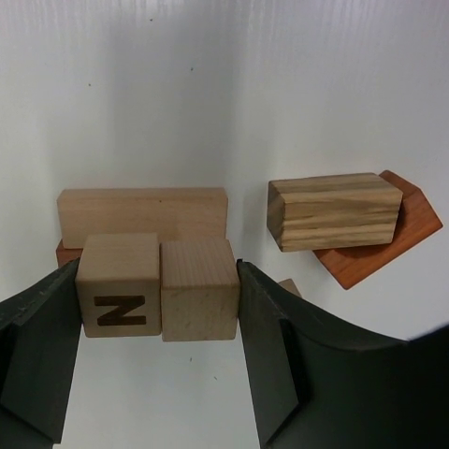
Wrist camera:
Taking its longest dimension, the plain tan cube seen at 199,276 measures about 0.040 m.
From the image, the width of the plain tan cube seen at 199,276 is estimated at 0.028 m.
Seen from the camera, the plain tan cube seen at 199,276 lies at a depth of 0.133 m.
